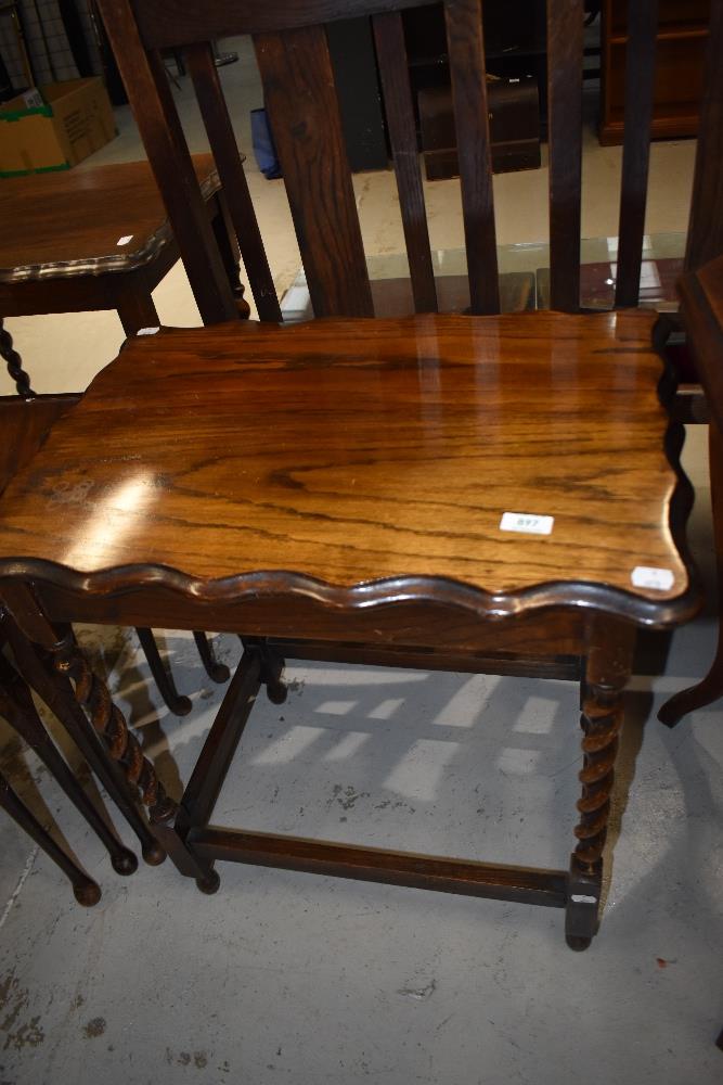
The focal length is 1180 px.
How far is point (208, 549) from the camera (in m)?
1.441
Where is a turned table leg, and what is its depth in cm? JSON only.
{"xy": [597, 771], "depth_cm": 152.7}
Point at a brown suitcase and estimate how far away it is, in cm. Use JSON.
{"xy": [502, 127], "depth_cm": 405.8}
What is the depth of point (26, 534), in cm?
150.4
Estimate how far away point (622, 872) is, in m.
1.827
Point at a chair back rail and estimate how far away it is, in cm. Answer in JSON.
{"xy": [404, 154], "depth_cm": 177.8}
